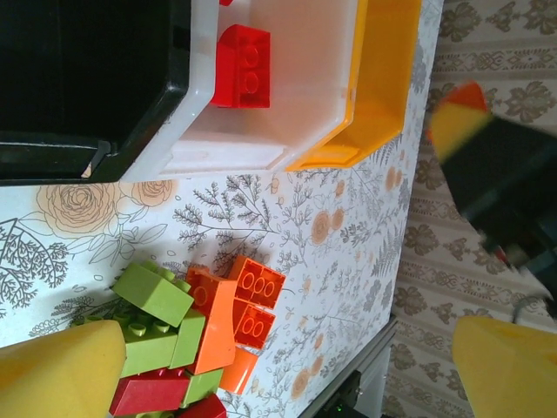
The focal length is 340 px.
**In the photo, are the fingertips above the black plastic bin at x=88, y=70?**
No.

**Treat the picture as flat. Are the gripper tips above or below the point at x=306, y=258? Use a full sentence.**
In the picture, the gripper tips are below the point at x=306, y=258.

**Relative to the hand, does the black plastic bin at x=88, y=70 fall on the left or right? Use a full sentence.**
Compared with the jaws, the black plastic bin at x=88, y=70 is off to the left.

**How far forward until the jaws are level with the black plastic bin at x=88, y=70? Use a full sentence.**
Only counting the approach direction, the black plastic bin at x=88, y=70 is forward of the fingertip plane by 7.8 centimeters.

